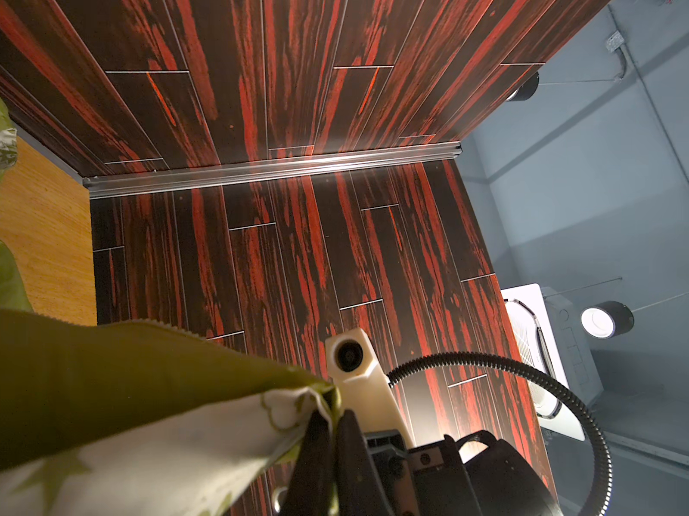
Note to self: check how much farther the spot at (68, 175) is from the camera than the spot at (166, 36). 14.4 cm
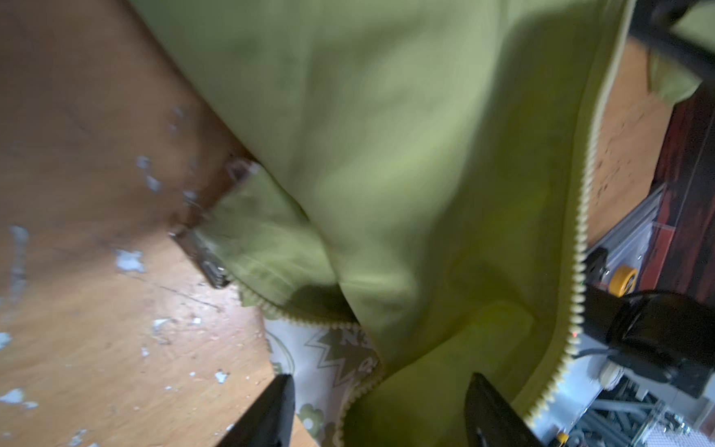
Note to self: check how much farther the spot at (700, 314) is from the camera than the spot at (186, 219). 12.3 cm
